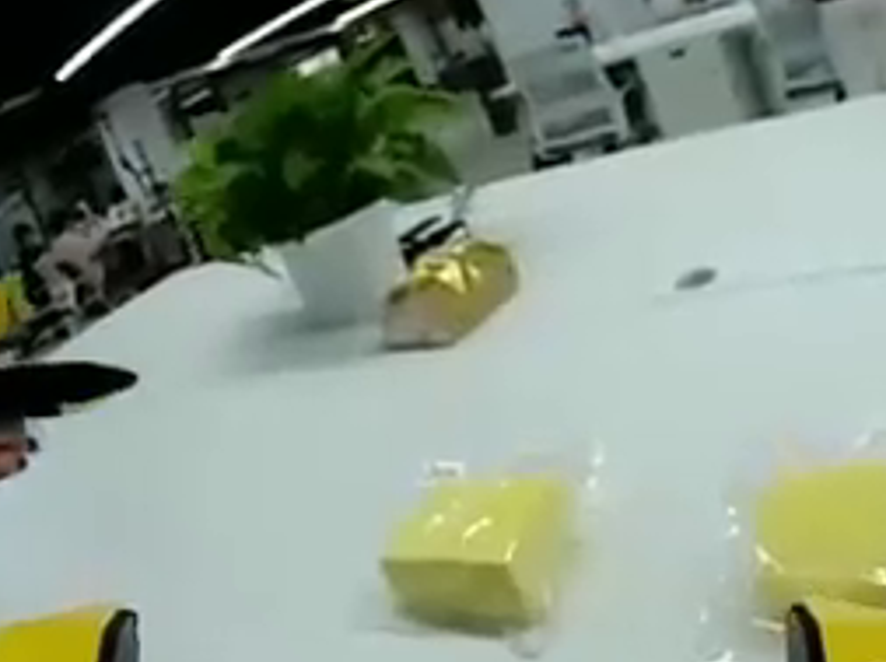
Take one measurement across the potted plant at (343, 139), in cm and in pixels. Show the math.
Real span ≈ 27.5 cm
Edge pixels: (269, 254), (390, 69)
Span in the image = √((390 − 269)² + (254 − 69)²) = 221 px
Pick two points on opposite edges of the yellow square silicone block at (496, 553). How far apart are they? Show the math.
Real span ≈ 9.4 cm
Edge pixels: (386, 553), (565, 553)
Span in the image = 565 − 386 = 179 px
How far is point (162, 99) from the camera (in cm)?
520.6
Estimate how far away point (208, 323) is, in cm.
127.4
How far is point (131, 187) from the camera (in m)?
5.273
